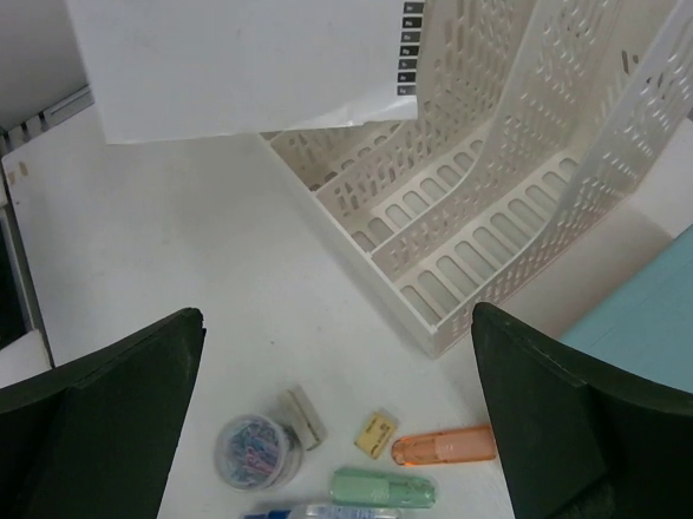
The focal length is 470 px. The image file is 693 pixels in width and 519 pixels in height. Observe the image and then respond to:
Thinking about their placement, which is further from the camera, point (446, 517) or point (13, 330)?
point (13, 330)

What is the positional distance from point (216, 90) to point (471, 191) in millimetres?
241

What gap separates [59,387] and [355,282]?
382 millimetres

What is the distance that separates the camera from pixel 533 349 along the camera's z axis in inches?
4.03

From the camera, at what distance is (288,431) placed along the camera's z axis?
41.1 centimetres

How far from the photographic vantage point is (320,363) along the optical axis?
1.435 ft

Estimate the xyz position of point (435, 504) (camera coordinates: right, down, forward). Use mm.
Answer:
(71, 195, 370)

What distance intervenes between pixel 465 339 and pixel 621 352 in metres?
0.173

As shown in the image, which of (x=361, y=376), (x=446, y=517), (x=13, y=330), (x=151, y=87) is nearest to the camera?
(x=151, y=87)

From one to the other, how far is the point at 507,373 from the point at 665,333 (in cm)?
19.2

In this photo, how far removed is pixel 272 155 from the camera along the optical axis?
16.75 inches

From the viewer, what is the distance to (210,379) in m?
0.454

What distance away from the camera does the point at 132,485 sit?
103 mm

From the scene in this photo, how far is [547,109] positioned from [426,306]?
19.7 centimetres

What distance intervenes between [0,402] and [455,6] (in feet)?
1.219

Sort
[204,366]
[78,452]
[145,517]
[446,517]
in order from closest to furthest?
[78,452] → [145,517] → [446,517] → [204,366]

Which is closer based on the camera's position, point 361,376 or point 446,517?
point 446,517

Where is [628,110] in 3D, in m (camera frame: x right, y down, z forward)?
(0.162, -0.086, 0.262)

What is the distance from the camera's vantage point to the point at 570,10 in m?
0.289

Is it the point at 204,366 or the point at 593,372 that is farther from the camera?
the point at 204,366

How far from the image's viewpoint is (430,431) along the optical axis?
0.393 meters

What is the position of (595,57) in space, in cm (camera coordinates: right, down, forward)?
(19.5, -15.8, 35.7)

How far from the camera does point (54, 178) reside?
61.1 cm
